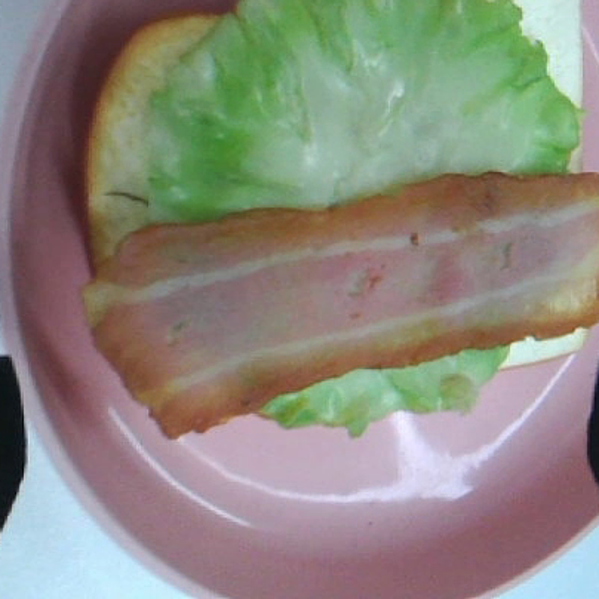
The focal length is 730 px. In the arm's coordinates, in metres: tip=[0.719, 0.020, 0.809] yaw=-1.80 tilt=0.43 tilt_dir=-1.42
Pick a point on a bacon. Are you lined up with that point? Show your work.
Bacon: pixel (223, 316)
Where the gripper would land: (224, 314)
Error right in the image ≈ 0.000 m
Error up in the image ≈ -0.001 m
Image right, in the arm's axes = (cos(yaw), sin(yaw)) = (cos(-1.80), sin(-1.80)) = (-0.227, -0.974)
Image up, in the arm's axes = (-sin(yaw), cos(yaw)) = (0.974, -0.227)
Move = error right × image right + error up × image up = 0.000 × (-0.227, -0.974) + (-0.001) × (0.974, -0.227) = (-0.001, 0.000) m
Target = tip + move = (0.719, 0.020) + (-0.001, 0.000) = (0.718, 0.020) m
Length of the move = √((-0.001)² + 0.000²) = 0.001 m
Lined up (within 0.02 m)? 0.001 < 0.02, so yes
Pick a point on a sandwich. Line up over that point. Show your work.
Sandwich: pixel (334, 177)
Where the gripper would land: (224, 314)
Error right in the image ≈ 0.027 m
Error up in the image ≈ 0.029 m
Image right, in the arm's axes = (cos(yaw), sin(yaw)) = (cos(-1.80), sin(-1.80)) = (-0.227, -0.974)
Image up, in the arm's axes = (-sin(yaw), cos(yaw)) = (0.974, -0.227)
Move = error right × image right + error up × image up = 0.027 × (-0.227, -0.974) + 0.029 × (0.974, -0.227) = (0.022, -0.033) m
Target = tip + move = (0.719, 0.020) + (0.022, -0.033) = (0.741, -0.013) m
Length of the move = √(0.022² + (-0.033)²) = 0.040 m
Lined up before moving (within 0.02 m)? 0.040 ≥ 0.02, so no
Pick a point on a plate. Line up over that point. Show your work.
Plate: pixel (444, 503)
Where the gripper would land: (224, 314)
Error right in the image ≈ 0.075 m
Error up in the image ≈ -0.075 m
Image right, in the arm's axes = (cos(yaw), sin(yaw)) = (cos(-1.80), sin(-1.80)) = (-0.227, -0.974)
Image up, in the arm's axes = (-sin(yaw), cos(yaw)) = (0.974, -0.227)
Move = error right × image right + error up × image up = 0.075 × (-0.227, -0.974) + (-0.075) × (0.974, -0.227) = (-0.090, -0.056) m
Target = tip + move = (0.719, 0.020) + (-0.090, -0.056) = (0.629, -0.036) m
Length of the move = √((-0.090)² + (-0.056)²) = 0.106 m
Lined up before moving (within 0.02 m)? 0.106 ≥ 0.02, so no
